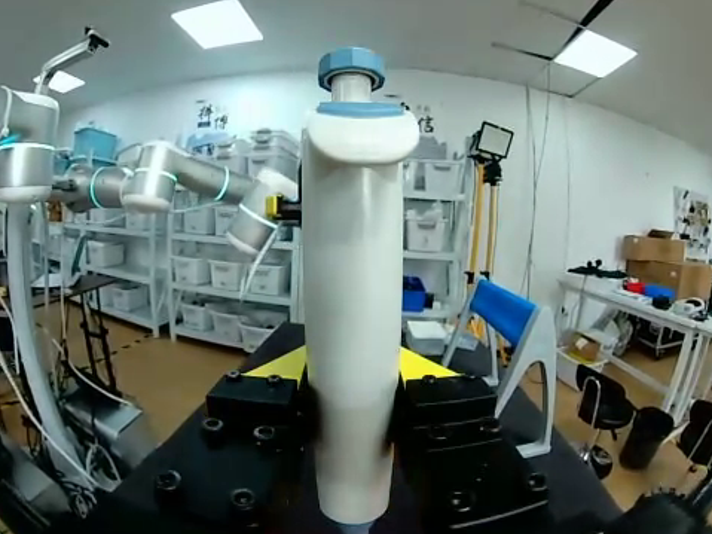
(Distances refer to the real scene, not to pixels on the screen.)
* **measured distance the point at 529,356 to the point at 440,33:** 2.4 metres
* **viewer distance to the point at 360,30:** 1.9 metres
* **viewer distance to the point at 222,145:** 2.2 metres
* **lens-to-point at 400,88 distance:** 2.5 metres
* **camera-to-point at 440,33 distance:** 1.8 metres
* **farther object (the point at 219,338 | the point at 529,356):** the point at 219,338
